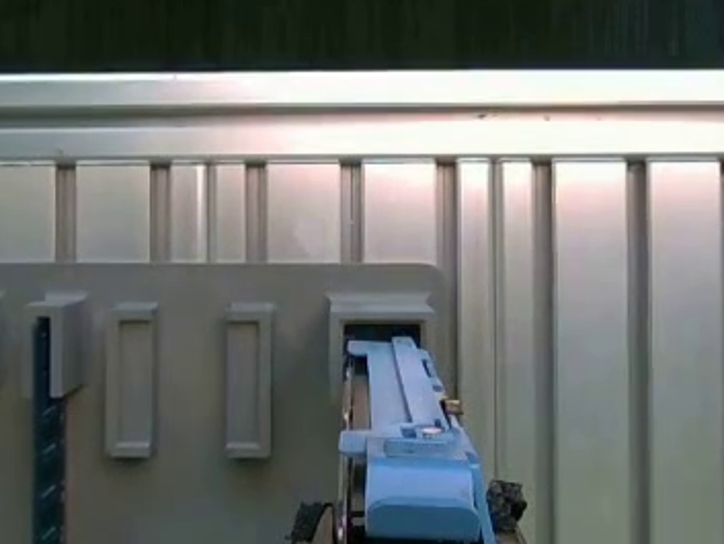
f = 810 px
d(the surface at (x=380, y=458), the holder at (x=193, y=456)) (millimeters)	202
the holder at (x=193, y=456) z-depth (millimeters)	333
nearer of the surface at (x=661, y=37) and the surface at (x=519, y=257)	surface at (x=519, y=257)
